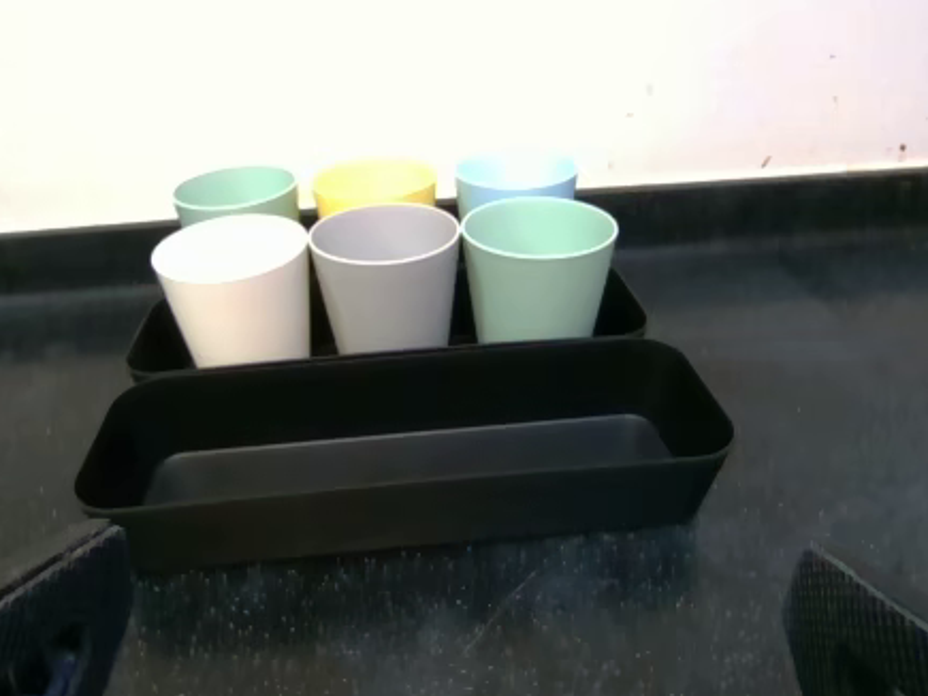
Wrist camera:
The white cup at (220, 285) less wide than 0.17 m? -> yes
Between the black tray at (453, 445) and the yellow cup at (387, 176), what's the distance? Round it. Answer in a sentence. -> Measured in 3D, the distance from the black tray at (453, 445) to the yellow cup at (387, 176) is 0.21 m.
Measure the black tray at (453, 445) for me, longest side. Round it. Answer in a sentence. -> The longest visible dimension of the black tray at (453, 445) is 0.27 m.
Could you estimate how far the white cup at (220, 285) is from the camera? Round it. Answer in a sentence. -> The range from the camera to the white cup at (220, 285) is 0.32 m.
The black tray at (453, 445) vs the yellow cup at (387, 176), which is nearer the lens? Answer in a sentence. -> Of the black tray at (453, 445) and the yellow cup at (387, 176), the shallower in depth is the black tray.
